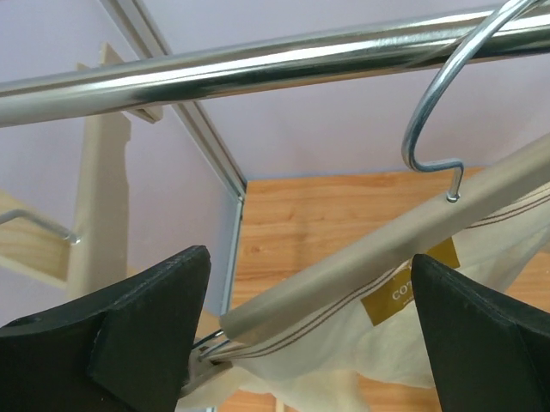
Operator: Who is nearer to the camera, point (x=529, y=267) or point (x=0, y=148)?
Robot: Point (x=0, y=148)
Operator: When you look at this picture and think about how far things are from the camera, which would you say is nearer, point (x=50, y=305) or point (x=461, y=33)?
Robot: Point (x=461, y=33)
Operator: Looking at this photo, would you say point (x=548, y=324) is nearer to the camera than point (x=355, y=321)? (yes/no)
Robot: Yes
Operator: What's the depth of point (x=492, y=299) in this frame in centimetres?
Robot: Roughly 8.9 centimeters
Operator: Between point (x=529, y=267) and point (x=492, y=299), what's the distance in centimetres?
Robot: Roughly 57.2 centimeters
